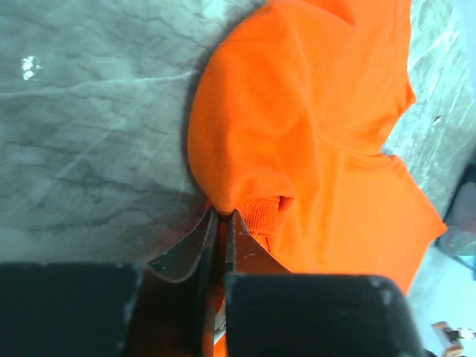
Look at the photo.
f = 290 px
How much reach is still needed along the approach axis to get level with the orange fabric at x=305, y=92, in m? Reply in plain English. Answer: Moving straight along its axis, the tool tip reaches the level of the orange fabric at x=305, y=92 after 0.065m.
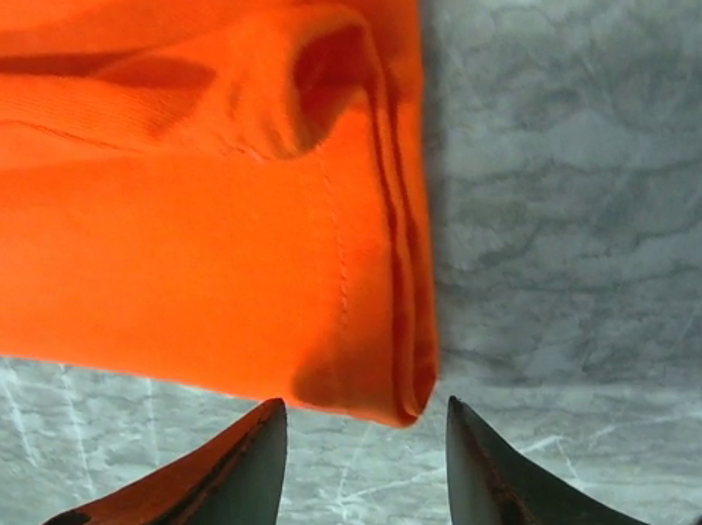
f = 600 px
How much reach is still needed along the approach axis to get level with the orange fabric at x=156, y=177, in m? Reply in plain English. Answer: Moving straight along its axis, the tool tip reaches the level of the orange fabric at x=156, y=177 after 0.030m.
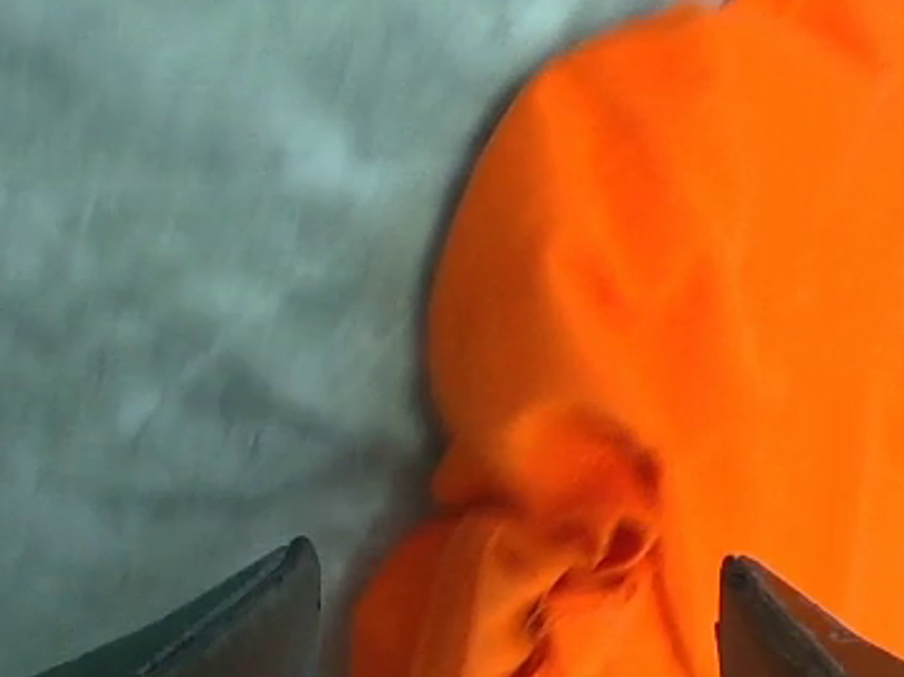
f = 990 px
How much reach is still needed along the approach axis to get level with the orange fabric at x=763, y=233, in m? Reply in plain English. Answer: Moving straight along its axis, the tool tip reaches the level of the orange fabric at x=763, y=233 after 0.114m.
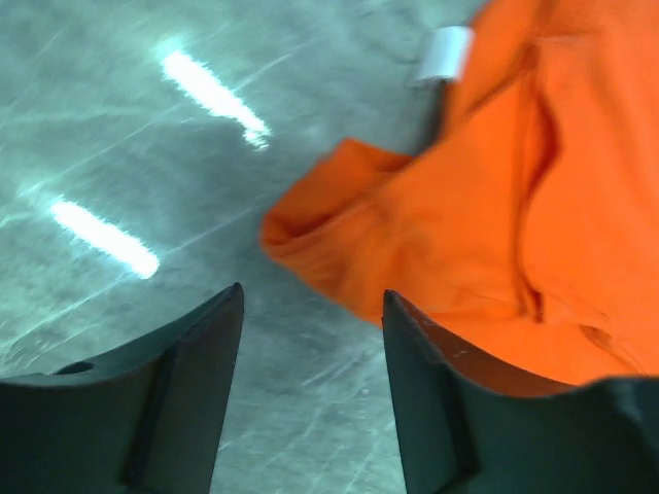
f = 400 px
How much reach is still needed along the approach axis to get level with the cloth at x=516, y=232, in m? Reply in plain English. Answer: Moving straight along its axis, the tool tip reaches the level of the cloth at x=516, y=232 after 0.069m.
